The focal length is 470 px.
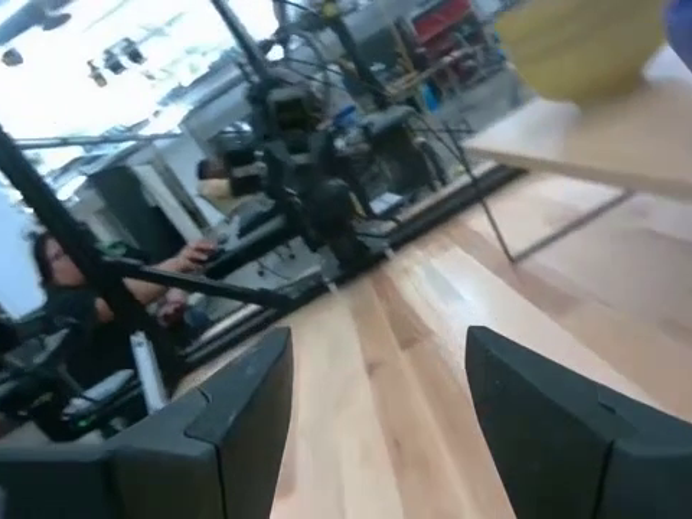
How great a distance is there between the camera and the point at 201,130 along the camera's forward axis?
4.38 meters

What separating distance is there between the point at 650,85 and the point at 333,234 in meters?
0.50

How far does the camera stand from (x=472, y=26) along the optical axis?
4370mm

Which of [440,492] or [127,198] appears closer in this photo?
[440,492]

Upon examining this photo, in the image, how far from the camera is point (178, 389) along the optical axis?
76.2cm

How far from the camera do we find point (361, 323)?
61.1 cm

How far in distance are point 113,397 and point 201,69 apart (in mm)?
3965

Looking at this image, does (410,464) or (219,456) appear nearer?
(219,456)

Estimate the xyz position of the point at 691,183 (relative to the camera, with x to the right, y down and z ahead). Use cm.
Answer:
(14.1, -3.1, 19.3)

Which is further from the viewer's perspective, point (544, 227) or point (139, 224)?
point (139, 224)

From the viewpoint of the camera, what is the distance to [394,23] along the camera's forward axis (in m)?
4.32

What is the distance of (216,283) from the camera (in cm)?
76.1

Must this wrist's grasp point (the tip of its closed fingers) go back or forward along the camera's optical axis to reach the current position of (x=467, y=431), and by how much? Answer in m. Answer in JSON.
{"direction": "forward", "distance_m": 0.236}

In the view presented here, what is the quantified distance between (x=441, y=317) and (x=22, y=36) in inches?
159.04

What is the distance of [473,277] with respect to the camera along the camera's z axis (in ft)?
1.81

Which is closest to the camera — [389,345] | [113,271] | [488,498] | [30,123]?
[488,498]

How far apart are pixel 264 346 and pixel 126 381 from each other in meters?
0.90

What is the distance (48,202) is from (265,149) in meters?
0.37

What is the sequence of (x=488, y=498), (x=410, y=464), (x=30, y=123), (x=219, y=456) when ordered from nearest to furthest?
1. (x=219, y=456)
2. (x=488, y=498)
3. (x=410, y=464)
4. (x=30, y=123)

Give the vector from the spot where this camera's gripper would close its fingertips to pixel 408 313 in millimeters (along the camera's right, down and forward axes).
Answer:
(67, 46, 455)

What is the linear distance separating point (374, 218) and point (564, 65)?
49.2cm

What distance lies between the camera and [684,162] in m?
0.21

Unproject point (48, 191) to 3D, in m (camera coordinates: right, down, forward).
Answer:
(-0.449, -0.103, 0.694)

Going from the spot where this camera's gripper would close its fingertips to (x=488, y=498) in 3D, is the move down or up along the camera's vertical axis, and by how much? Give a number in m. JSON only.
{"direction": "down", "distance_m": 0.127}

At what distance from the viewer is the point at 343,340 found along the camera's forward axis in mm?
595

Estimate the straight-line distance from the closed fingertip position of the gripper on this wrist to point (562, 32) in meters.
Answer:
0.29

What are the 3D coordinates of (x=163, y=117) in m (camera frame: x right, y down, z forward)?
(-1.659, -1.291, 4.223)
